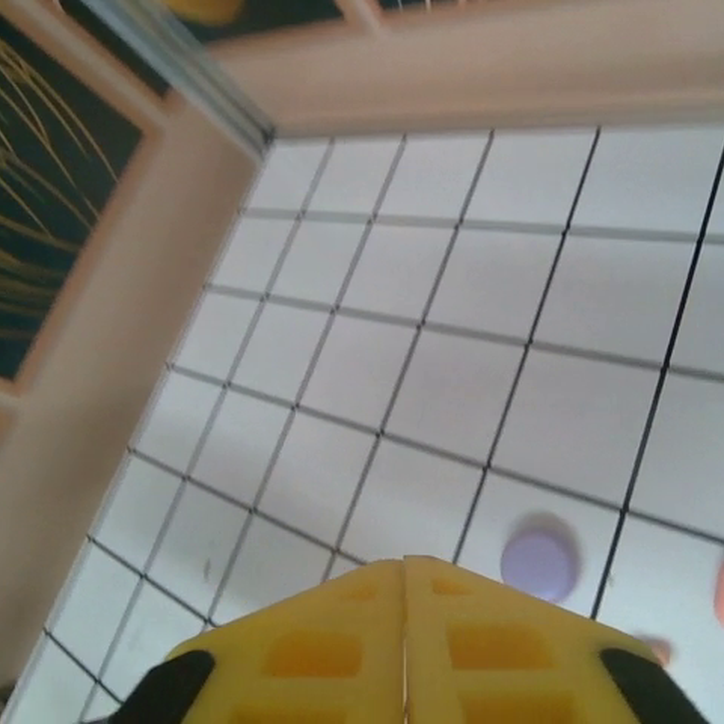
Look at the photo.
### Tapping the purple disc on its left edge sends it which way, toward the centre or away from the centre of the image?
Away from the centre.

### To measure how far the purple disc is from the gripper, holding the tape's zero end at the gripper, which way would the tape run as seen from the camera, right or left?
Right.

